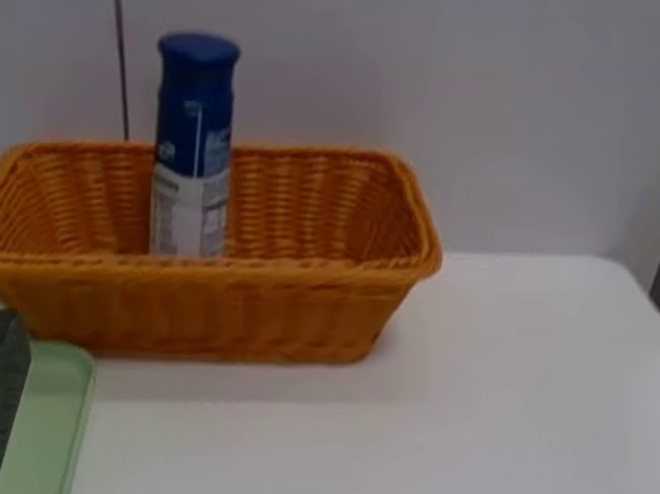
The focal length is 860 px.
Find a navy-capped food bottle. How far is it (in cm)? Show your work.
Location: (198, 56)
Opposite edges: (157, 143), (230, 146)
Size in the image = √((230 − 157)² + (146 − 143)²) = 73 px
Physical size ≈ 4.4 cm
Distance = focal length × physical size / size in the image = 860 × 4.4 / 73 = 51.8 cm
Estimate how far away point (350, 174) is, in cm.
64.1
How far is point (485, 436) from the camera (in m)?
0.51
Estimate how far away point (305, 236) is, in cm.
65.9
